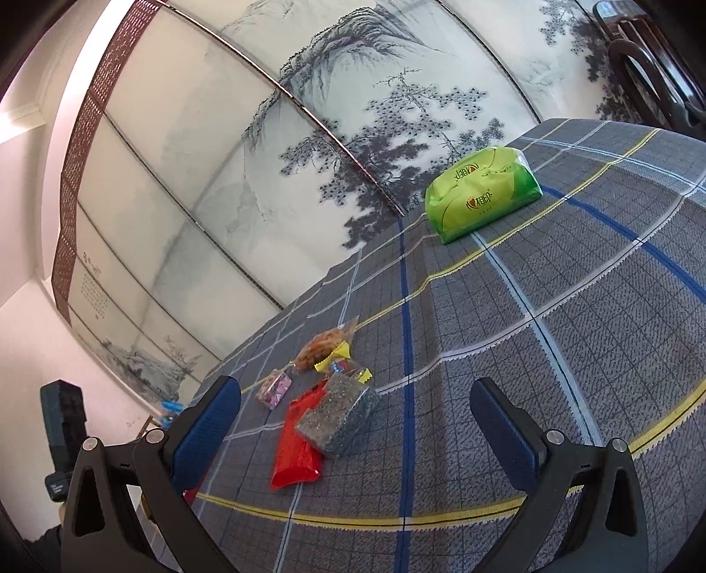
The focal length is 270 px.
Measure the straight-line distance from the spot at pixel (435, 480) to the spot at pixel (260, 301).
A: 59.5 cm
B: 125.1 cm
C: 86.3 cm
D: 181.4 cm
C

More than 20 cm between the camera and the spot at pixel (448, 189)?
A: No
B: Yes
B

How far does the spot at pixel (185, 391) lie from the point of view of this shot?
A: 235.7 cm
B: 57.2 cm
C: 147.1 cm
D: 91.7 cm
C

Guess how far the spot at pixel (260, 301) is from the lens.
A: 149.0 cm
B: 53.8 cm
C: 89.5 cm
D: 248.1 cm
C

The spot at pixel (408, 190) is it farther from camera than the spot at pixel (435, 480)?
A: No
B: Yes
B

